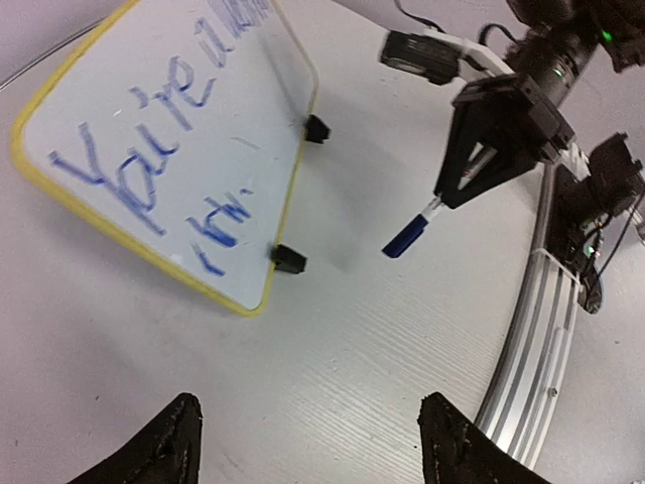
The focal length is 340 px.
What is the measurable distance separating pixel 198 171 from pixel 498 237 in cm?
35.6

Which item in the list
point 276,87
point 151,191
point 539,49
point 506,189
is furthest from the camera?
point 506,189

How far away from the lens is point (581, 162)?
50.2cm

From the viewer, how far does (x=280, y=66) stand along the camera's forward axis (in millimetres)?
304

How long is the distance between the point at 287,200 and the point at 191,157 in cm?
11.8

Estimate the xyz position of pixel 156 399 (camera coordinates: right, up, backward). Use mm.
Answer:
(-124, -130, -231)

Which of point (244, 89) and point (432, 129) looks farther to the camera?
point (432, 129)

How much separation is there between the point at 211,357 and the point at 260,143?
0.178m

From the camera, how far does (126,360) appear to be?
0.780ft

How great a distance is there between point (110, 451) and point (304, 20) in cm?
61.4

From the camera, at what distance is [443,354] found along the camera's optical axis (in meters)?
0.306

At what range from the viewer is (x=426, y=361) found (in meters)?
0.298

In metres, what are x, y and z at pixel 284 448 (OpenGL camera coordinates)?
(-0.023, -0.170, -0.239)

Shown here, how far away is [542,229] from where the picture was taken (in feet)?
1.346

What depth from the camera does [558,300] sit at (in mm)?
358

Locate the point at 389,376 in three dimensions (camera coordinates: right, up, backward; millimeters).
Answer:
(68, -126, -285)

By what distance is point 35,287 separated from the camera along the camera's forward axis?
0.238m

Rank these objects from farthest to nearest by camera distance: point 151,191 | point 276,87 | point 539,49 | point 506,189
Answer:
point 506,189 → point 276,87 → point 539,49 → point 151,191

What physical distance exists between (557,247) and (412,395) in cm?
29.9

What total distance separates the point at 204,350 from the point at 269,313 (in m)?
0.064

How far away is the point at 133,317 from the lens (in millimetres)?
254

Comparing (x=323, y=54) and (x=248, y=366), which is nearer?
(x=248, y=366)

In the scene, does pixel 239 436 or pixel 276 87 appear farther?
pixel 276 87
